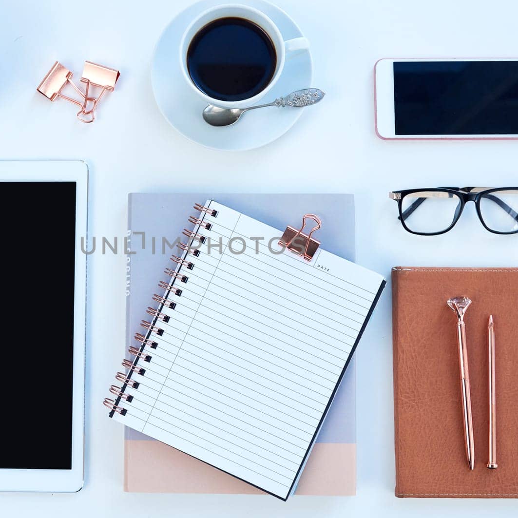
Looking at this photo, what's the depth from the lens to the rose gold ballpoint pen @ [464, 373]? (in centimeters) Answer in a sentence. The camera is separated from the rose gold ballpoint pen @ [464, 373] by 63.8 centimeters.
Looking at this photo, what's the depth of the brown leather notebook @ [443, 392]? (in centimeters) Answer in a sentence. The camera is separated from the brown leather notebook @ [443, 392] by 64.8 centimeters.
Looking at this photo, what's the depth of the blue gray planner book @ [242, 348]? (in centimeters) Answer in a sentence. The camera is separated from the blue gray planner book @ [242, 348] by 64.4 centimeters.
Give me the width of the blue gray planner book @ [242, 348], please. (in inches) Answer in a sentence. For the blue gray planner book @ [242, 348], the width is 7.9 inches.
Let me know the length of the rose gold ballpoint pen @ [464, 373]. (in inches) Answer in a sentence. Along its longest axis, the rose gold ballpoint pen @ [464, 373] measures 6.1 inches.
